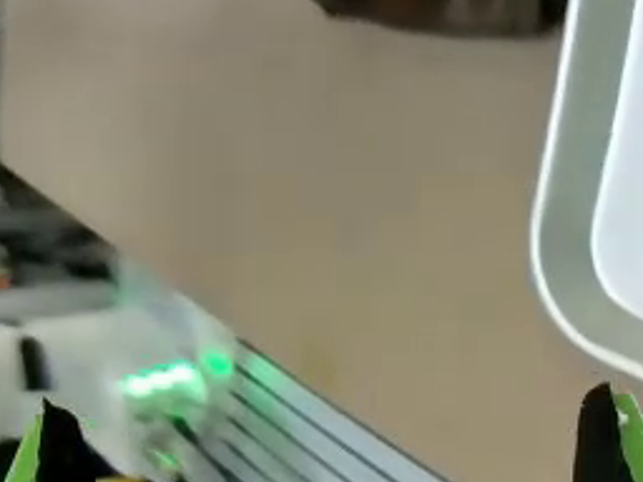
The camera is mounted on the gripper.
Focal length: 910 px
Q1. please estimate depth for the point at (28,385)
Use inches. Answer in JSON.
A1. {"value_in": 33.3}

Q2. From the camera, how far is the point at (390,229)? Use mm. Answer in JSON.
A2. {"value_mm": 503}

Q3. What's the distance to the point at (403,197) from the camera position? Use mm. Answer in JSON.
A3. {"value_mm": 493}

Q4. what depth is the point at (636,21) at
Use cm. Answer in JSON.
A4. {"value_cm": 36.3}

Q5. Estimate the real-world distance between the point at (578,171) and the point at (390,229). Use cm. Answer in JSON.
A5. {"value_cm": 14.4}

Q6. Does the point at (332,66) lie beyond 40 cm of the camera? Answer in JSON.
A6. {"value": true}

